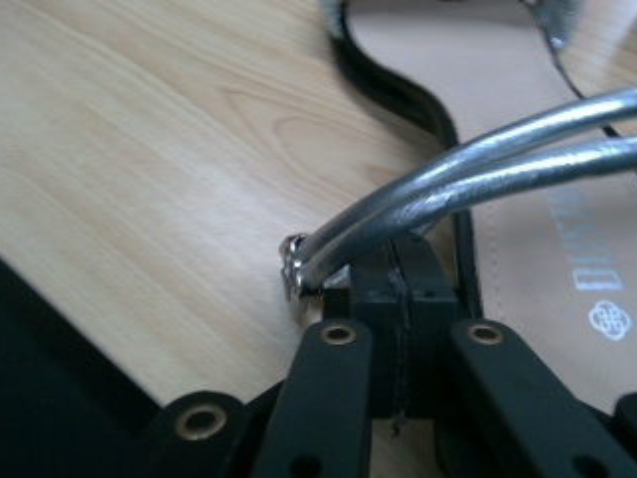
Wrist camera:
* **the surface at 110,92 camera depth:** 185 millimetres
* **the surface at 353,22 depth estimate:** 172 millimetres
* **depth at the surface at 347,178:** 157 millimetres
